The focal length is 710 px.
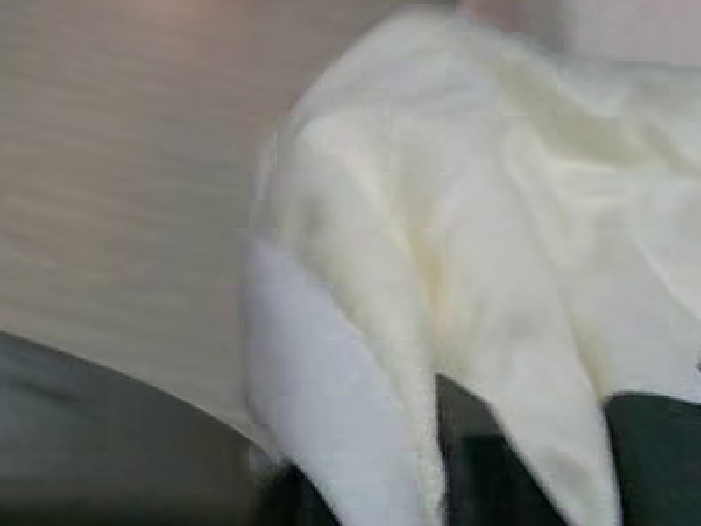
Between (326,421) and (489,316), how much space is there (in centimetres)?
4.7

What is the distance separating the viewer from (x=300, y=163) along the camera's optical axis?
0.392 ft

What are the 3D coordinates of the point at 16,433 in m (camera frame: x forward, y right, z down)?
(0.212, -0.102, 0.052)

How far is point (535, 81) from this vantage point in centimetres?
16.0

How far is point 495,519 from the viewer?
0.07 meters

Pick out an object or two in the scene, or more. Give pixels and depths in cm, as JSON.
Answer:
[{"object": "blanket", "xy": [474, 295], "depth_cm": 11.2}]

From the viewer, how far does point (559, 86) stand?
0.16m

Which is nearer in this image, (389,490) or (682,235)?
(389,490)

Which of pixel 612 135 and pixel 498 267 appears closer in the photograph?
pixel 498 267

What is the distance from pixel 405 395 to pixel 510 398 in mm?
24

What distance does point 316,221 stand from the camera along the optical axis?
11.3 centimetres

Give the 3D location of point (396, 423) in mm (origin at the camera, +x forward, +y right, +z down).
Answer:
(75, 5, 17)

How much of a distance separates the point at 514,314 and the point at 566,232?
41 mm

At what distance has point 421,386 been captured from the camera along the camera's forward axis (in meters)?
0.09

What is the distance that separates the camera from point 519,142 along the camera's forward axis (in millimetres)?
150

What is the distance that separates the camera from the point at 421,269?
0.11 metres
